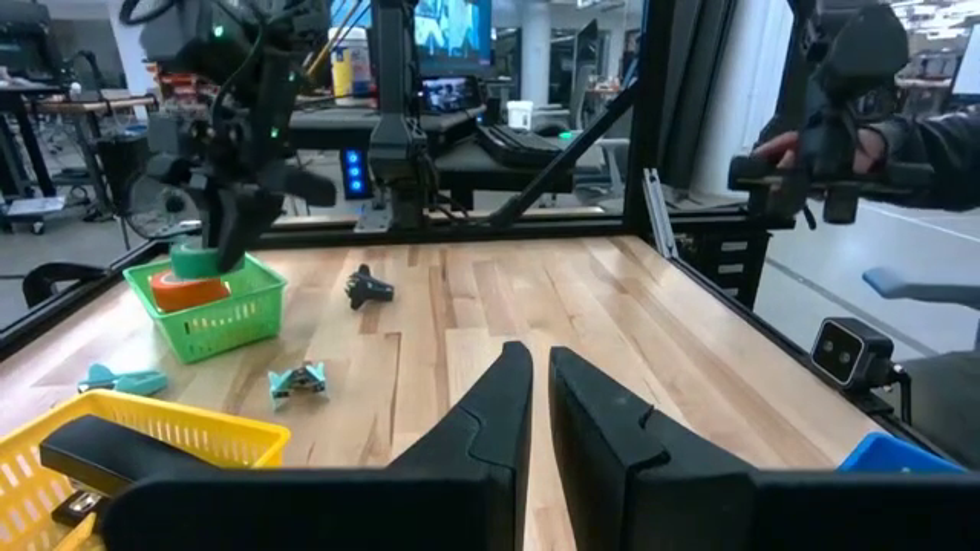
1. In a list sorted by increasing x-coordinate, would an object exactly at the image centre come after or before the green basket at column 205, row 329?
After.
2. Which way should the green basket at column 205, row 329 be pushed to move it toward the middle of the photo, right or left?
Right.
